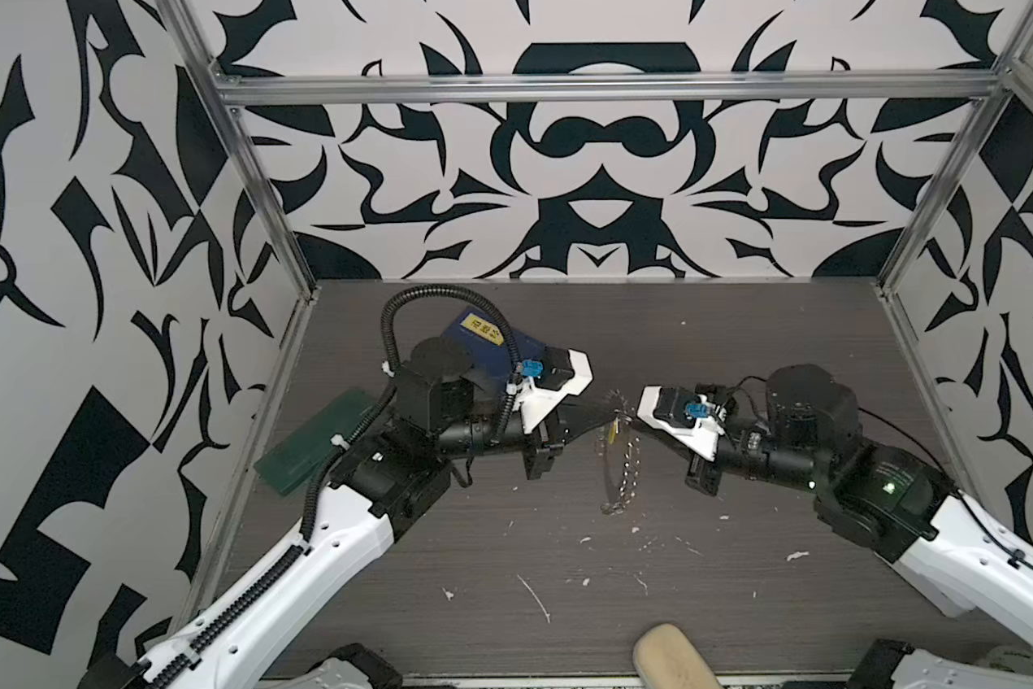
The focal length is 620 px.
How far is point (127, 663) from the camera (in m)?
0.40
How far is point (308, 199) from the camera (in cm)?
112.5
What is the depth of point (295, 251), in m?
1.18
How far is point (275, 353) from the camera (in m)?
1.18
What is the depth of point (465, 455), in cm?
59.7
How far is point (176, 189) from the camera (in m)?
0.88
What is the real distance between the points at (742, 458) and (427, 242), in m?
0.83
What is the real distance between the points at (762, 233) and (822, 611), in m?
0.67
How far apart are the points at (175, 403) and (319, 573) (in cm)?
56.9
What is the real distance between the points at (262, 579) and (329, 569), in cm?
4.6
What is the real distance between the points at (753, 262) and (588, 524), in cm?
63.9
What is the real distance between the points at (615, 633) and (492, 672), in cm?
16.6
